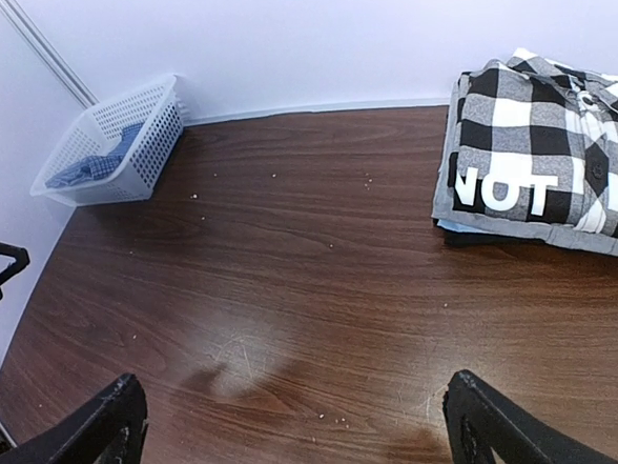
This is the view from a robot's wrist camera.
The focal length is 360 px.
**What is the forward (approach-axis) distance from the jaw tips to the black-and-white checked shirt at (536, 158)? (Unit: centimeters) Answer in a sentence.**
To be level with the black-and-white checked shirt, the gripper must still advance 19.1 cm.

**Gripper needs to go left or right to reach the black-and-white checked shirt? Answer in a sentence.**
To bring the tool in line with the black-and-white checked shirt, nudge it right.

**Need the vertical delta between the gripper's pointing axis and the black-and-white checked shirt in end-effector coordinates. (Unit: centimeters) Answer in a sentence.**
Looking through the wrist camera, the vertical separation between the gripper's forward line and the black-and-white checked shirt is 2.5 cm up.

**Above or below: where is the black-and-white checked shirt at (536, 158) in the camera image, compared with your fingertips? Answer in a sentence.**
In the camera image, the black-and-white checked shirt at (536, 158) is above the fingertips.

